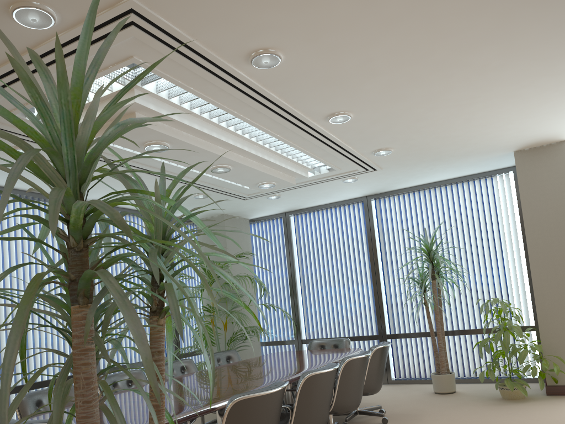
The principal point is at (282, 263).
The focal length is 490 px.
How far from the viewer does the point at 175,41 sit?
2963 mm

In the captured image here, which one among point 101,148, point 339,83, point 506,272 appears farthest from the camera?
point 506,272

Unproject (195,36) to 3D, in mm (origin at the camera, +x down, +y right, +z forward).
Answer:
(-1376, -527, 2950)

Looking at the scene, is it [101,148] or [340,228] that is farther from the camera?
[340,228]

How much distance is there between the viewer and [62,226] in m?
6.38

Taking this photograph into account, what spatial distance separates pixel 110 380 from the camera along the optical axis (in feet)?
15.9

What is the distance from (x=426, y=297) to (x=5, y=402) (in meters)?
6.27

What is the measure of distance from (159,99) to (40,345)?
145 inches

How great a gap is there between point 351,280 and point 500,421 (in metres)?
3.61

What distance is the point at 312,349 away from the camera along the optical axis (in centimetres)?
691

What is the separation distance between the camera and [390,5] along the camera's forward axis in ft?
9.28

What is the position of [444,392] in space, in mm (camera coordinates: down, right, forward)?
(1719, 2176, 6516)

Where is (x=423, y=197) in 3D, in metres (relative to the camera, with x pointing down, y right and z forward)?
(-1.04, 2.21, 7.62)

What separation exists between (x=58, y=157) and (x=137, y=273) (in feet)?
21.9

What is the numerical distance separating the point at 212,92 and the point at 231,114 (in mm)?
425

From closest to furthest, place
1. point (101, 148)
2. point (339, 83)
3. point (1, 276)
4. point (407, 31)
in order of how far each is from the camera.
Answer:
point (101, 148) < point (1, 276) < point (407, 31) < point (339, 83)

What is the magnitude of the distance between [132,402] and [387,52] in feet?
10.4

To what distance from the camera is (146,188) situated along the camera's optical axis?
138 cm

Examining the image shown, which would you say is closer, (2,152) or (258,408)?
(258,408)

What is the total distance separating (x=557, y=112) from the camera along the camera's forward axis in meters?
4.89

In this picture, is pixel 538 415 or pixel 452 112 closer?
pixel 452 112

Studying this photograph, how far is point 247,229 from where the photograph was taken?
8870mm

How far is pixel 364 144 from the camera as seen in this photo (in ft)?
17.5
